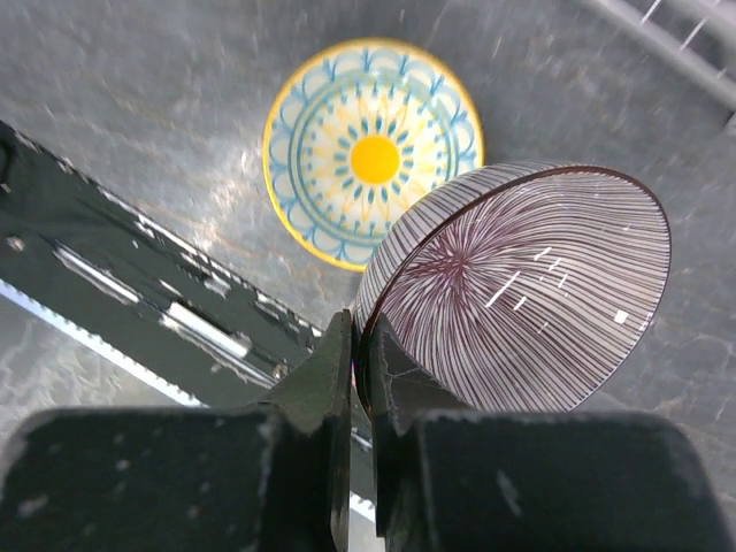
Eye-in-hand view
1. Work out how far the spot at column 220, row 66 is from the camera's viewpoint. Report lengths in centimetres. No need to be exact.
approx. 31 cm
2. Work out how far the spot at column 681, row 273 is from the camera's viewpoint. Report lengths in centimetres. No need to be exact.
approx. 32 cm
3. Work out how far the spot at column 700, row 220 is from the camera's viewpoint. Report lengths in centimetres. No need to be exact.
approx. 31 cm
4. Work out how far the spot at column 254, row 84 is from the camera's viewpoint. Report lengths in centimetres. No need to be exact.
approx. 31 cm
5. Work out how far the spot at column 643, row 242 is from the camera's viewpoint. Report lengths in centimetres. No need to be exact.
approx. 15 cm
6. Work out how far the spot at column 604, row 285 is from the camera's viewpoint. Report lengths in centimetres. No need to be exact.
approx. 16 cm
